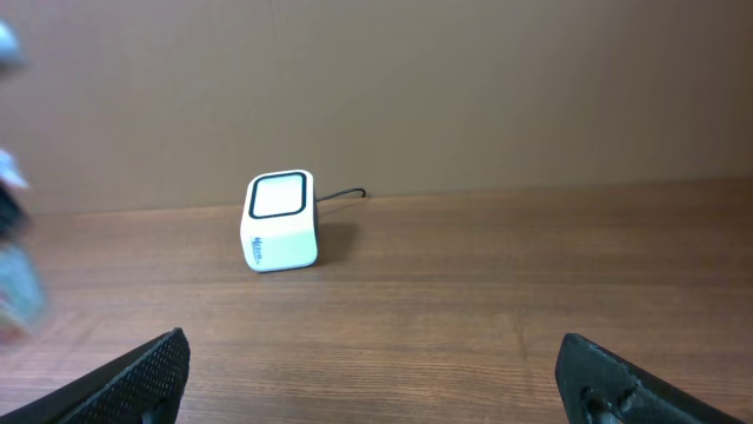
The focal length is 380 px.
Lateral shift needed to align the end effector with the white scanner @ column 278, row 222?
It comes to 11.5 cm to the left.
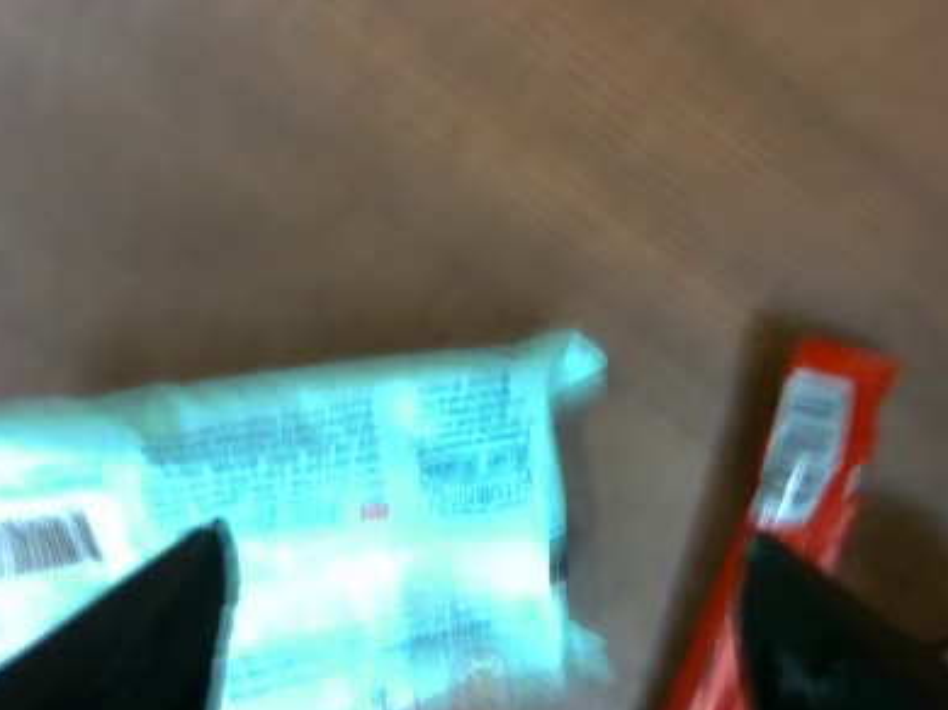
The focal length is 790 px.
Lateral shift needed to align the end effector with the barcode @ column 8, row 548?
It comes to 8.5 cm to the left.
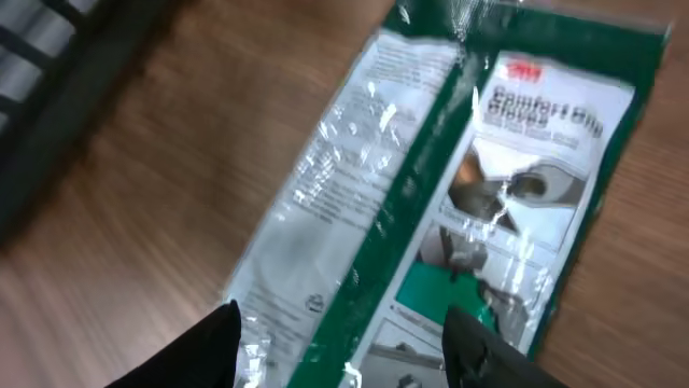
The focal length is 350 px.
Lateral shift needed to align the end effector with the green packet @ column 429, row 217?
It comes to 3.9 cm to the right.
